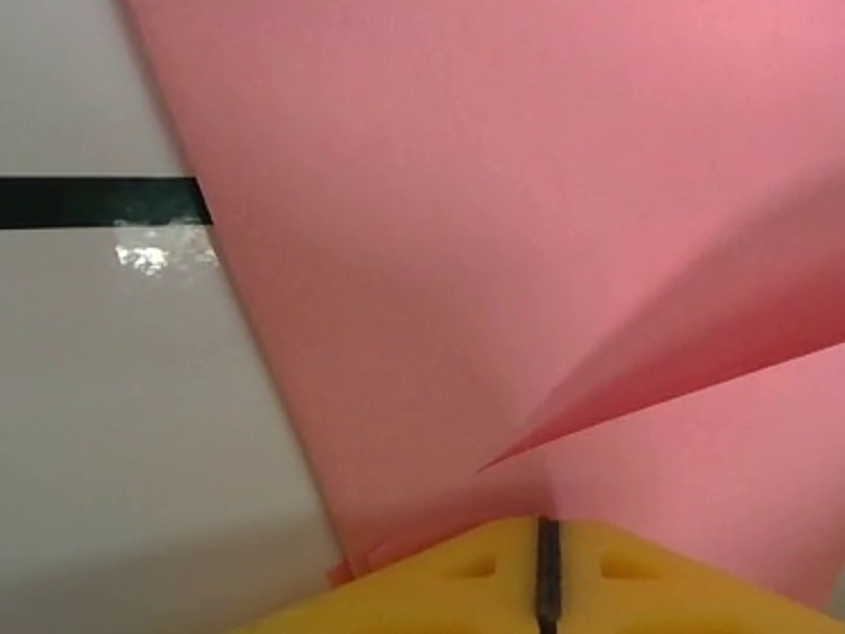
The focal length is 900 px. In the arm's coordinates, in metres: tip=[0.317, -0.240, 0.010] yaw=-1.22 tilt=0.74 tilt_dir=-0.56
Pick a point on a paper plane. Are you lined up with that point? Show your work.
Paper plane: at (496, 26)
Spot straight below the gripper: (530, 551)
Offset right in the picture ~ -0.004 m
Offset up in the picture ~ 0.056 m
Picture right, in the arm's axes = (cos(yaw), sin(yaw)) = (cos(-1.22), sin(-1.22)) = (0.344, -0.939)
Picture up, in the arm's axes = (-sin(yaw), cos(yaw)) = (0.939, 0.344)
Move = offset right * picture right + offset up * picture up = -0.004 * (0.344, -0.939) + 0.056 * (0.939, 0.344) = (0.051, 0.023) m
Goal = tip + move = (0.317, -0.240) + (0.051, 0.023) = (0.368, -0.217) m
Distance to move = sqrt(0.051**2 + 0.023**2) = 0.056 m
Lined up (within 0.02 m)? 0.056 >= 0.02, so no
